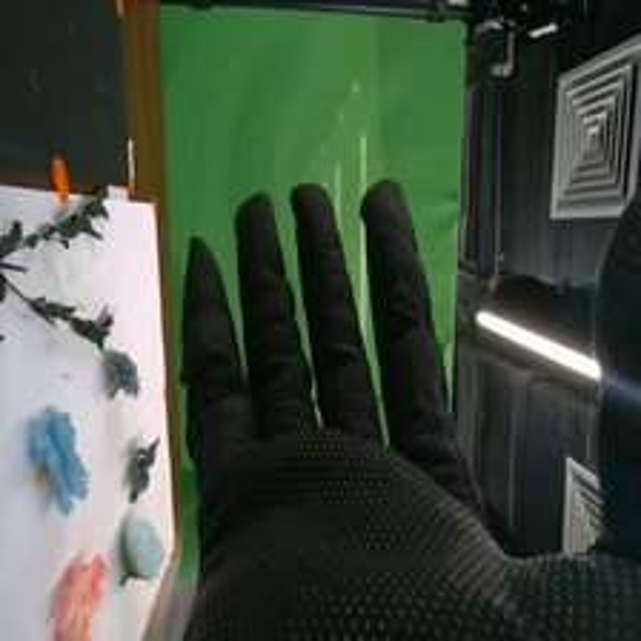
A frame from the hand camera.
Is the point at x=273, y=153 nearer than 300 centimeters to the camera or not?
Yes
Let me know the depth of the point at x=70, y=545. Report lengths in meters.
The range from the camera to the point at x=70, y=545 is 0.267 meters.
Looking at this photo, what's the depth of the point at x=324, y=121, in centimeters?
Looking through the camera, the point at x=324, y=121 is about 130.8 centimeters away.
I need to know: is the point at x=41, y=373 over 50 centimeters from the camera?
No
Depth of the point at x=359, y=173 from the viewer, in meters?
The range from the camera to the point at x=359, y=173 is 1.316 meters.
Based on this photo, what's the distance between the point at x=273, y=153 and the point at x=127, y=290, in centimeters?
The estimated distance from the point at x=127, y=290 to the point at x=273, y=153 is 99.6 centimeters.
